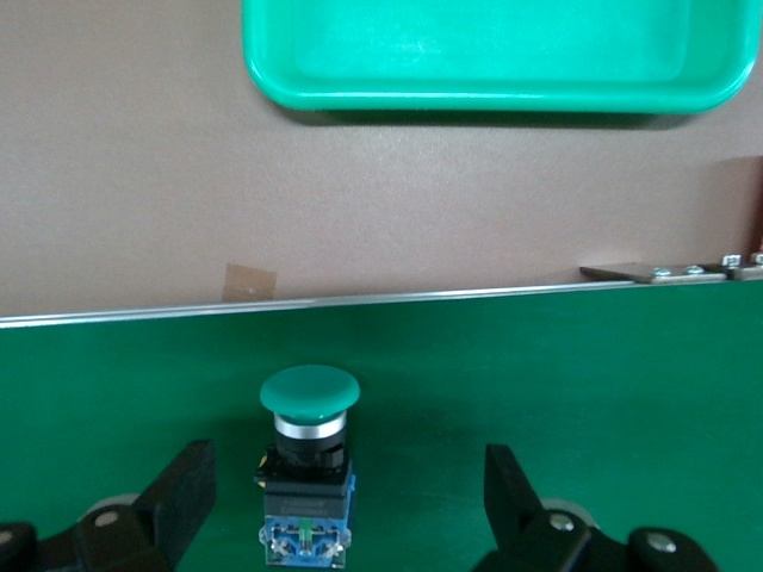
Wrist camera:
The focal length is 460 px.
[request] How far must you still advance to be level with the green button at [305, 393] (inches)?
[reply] 0.7 in
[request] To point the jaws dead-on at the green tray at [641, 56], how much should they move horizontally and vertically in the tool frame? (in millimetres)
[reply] 151 mm to the right, 174 mm up
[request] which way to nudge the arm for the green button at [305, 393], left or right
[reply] left
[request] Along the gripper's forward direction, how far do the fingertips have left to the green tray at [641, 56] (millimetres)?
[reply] 102 mm
